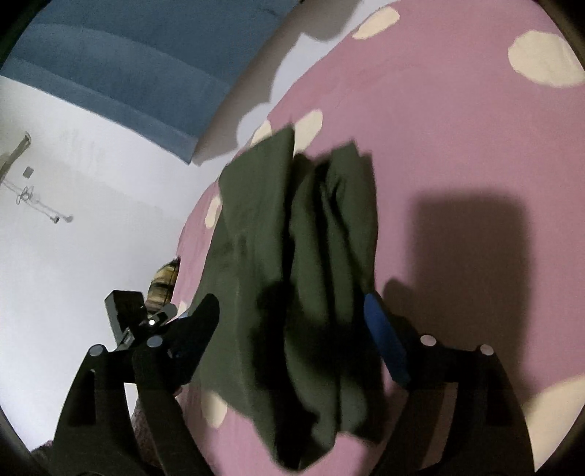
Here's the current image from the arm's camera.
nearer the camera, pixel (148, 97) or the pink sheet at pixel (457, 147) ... The pink sheet at pixel (457, 147)
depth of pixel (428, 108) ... 137 mm
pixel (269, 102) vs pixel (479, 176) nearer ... Pixel (479, 176)
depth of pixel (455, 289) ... 98 mm
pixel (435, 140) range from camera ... 130 mm
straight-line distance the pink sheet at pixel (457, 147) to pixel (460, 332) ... 117 mm
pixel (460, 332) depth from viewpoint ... 85 mm
